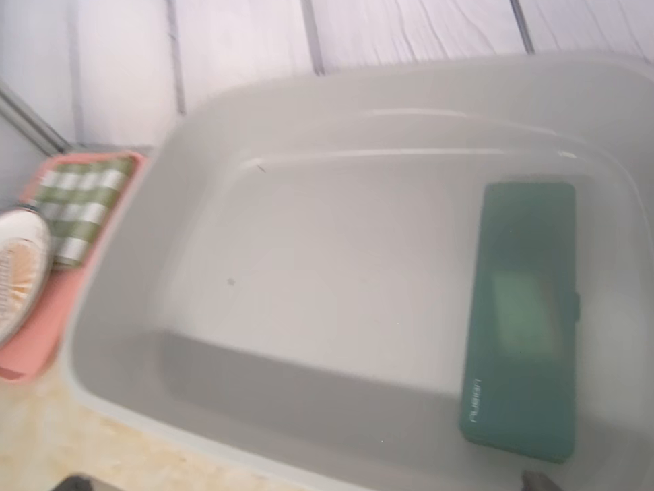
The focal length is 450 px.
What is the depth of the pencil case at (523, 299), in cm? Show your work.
True size: about 19.2 cm
Opposite edges: (516, 453), (530, 181)
Size in the image = sqrt((530 - 516)^2 + (453 - 181)^2) = 272 px
Distance = focal length * true size / size in the image = 450 * 19.2 / 272 = 31.8 cm
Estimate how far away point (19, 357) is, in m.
0.511
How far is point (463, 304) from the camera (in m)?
0.353
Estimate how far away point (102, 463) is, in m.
0.410
